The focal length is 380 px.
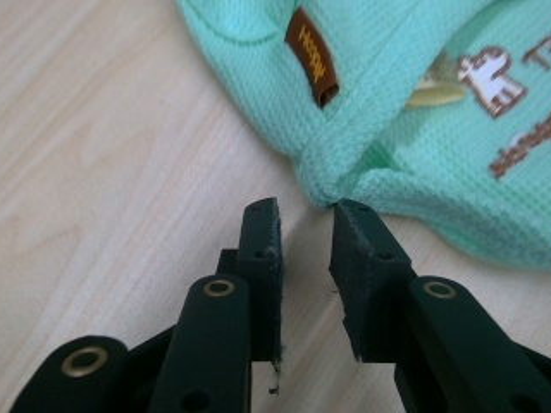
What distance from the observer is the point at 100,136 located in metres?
0.134

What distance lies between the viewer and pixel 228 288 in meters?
0.071

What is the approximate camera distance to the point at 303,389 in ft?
0.366

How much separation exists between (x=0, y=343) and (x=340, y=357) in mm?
109

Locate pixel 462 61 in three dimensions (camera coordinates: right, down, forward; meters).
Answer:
(0.066, -0.051, 0.131)

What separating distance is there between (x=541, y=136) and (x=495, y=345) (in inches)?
3.84

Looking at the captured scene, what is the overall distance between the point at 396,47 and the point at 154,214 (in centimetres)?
9.0

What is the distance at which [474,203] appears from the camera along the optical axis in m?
0.096

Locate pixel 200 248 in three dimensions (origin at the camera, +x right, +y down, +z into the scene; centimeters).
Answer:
(-2.5, 1.4, 12.3)

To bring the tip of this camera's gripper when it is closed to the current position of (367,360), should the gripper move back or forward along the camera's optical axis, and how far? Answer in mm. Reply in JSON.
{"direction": "back", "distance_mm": 38}

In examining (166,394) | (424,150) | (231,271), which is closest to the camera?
(166,394)

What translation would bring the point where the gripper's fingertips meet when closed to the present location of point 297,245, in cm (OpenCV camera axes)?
(-0.2, 0.5, 0.8)

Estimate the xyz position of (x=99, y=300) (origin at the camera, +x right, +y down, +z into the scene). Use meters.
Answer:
(-0.058, 0.031, 0.121)

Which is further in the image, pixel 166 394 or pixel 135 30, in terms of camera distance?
pixel 135 30

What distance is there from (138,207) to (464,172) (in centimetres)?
10.3

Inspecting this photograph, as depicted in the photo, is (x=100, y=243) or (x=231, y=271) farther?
(x=100, y=243)

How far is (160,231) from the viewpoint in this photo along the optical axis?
125 millimetres

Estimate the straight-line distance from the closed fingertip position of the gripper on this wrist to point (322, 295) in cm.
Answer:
2.1

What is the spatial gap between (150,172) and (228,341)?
87 mm

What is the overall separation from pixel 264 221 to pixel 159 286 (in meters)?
0.053

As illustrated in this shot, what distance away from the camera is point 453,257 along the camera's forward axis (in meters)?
0.113

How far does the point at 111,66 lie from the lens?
140mm

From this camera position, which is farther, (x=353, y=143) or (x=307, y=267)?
(x=307, y=267)

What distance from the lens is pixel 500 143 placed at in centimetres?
12.4

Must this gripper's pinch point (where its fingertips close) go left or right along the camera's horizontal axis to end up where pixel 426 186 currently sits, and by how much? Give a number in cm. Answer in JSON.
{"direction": "right", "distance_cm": 3.0}

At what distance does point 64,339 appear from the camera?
0.391 feet

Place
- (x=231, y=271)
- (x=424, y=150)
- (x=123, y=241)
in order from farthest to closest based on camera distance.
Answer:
1. (x=123, y=241)
2. (x=424, y=150)
3. (x=231, y=271)
